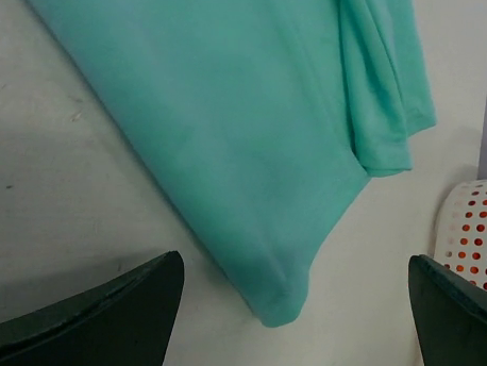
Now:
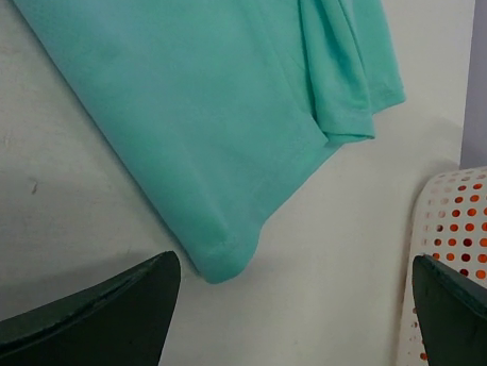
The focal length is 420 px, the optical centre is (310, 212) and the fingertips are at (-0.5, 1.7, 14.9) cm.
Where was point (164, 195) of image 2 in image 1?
[229, 256]
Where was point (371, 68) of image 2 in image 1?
[406, 95]
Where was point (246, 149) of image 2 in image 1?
[295, 195]
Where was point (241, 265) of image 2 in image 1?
[296, 310]
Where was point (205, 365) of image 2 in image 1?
out of view
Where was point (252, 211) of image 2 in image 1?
[301, 254]
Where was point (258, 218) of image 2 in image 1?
[306, 260]
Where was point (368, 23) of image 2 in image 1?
[404, 51]
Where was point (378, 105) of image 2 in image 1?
[410, 131]
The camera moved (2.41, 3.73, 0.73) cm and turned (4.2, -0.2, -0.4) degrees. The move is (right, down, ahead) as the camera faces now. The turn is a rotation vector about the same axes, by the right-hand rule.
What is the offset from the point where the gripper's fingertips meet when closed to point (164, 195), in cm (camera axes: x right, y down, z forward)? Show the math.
Match in image 1: (229, 256)
Lens distortion: small
Without the rotation = (229, 256) rotated by (-4.2, 0.2, 0.4) degrees = (229, 287)
Disparity in y = 287 − 195 = 92 px
Pixels from centre = 287 − 212 = 75 px
Depth = (focal length × move down − pixels from centre × move ahead) / disparity = (420 × 3.73 − 75 × 0.73) / 92 = (1566.6 − 54.75) / 92 = 1511.85 / 92 = 16.4 cm
Right of the camera = (x − centre x) × depth / focal length = (164 − 310) × 16.4 / 420 = -5.7 cm
Down from the camera = (y − centre y) × depth / focal length = (195 − 212) × 16.4 / 420 = -0.7 cm
Offset = (right, down, depth) − fingertips = (-5.7, -0.7, 16.4) − (-0.5, 1.7, 14.9) = (-5.2, -2.4, 1.5) cm
Would closing now pinch that exact spot? no
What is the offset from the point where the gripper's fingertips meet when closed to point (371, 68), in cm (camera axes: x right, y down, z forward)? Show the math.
Match in image 1: (406, 95)
Lens distortion: small
Without the rotation = (406, 95) rotated by (-4.2, 0.2, 0.4) degrees = (407, 128)
Disparity in y = 128 − 68 = 60 px
Pixels from centre = 128 − 212 = -84 px
Depth = (focal length × move down − pixels from centre × move ahead) / disparity = (420 × 3.73 − (-84) × 0.73) / 60 = (1566.6 − (-61.32)) / 60 = 1627.92 / 60 = 27.1 cm
Right of the camera = (x − centre x) × depth / focal length = (371 − 310) × 27.1 / 420 = 3.9 cm
Down from the camera = (y − centre y) × depth / focal length = (68 − 212) × 27.1 / 420 = -9.3 cm
Offset = (right, down, depth) − fingertips = (3.9, -9.3, 27.1) − (-0.5, 1.7, 14.9) = (4.4, -11.0, 12.2) cm
Would closing now pinch that exact spot? no
